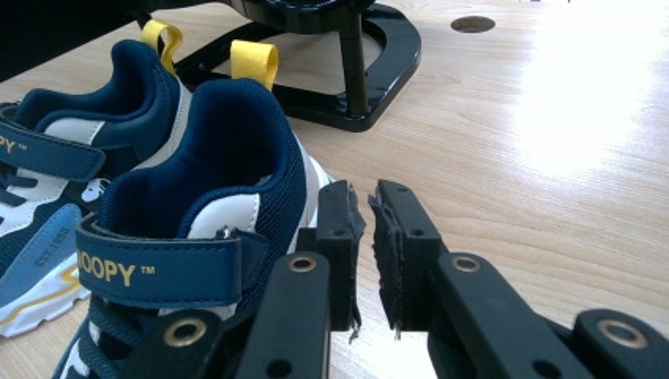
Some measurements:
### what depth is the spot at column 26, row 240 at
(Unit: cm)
18.7

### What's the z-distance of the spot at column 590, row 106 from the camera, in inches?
10.7

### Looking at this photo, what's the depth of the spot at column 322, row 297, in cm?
6.2

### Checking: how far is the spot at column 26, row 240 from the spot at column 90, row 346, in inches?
4.3

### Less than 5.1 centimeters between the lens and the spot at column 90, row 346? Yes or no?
no

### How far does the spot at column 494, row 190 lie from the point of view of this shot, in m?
0.227

